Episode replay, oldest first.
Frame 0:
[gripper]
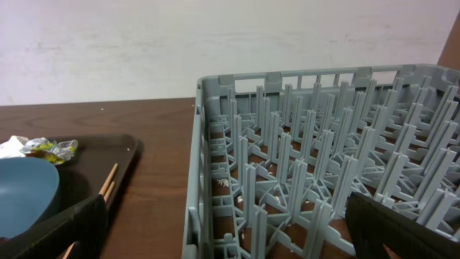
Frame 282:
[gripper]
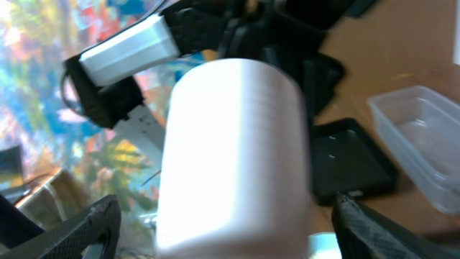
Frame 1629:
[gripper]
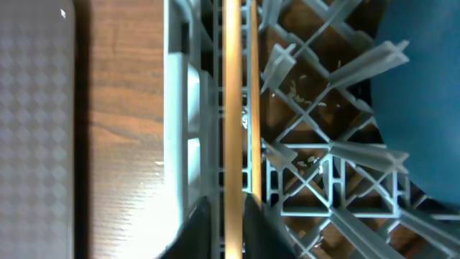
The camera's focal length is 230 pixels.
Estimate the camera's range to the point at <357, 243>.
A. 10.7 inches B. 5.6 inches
B.
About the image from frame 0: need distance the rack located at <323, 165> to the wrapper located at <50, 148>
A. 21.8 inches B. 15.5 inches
B.
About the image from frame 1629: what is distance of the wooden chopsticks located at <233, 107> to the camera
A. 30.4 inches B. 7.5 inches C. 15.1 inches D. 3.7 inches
D.
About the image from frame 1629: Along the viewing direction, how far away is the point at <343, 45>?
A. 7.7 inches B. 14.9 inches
A.
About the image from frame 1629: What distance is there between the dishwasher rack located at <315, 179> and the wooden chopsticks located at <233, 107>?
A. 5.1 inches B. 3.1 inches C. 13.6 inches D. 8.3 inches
A.
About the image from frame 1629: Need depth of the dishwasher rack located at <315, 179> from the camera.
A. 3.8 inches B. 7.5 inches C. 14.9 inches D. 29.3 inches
B.
